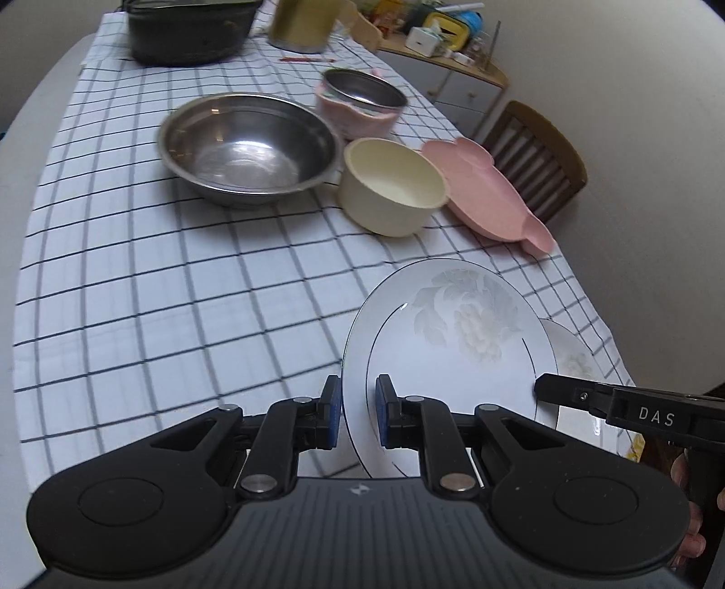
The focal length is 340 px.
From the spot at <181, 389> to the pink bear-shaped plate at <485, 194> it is 45.0 centimeters.
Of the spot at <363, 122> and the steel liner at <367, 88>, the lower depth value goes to the spot at <363, 122>.
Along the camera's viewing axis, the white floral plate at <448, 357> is 17.9 centimeters out.
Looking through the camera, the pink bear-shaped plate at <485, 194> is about 45.3 centimeters away.
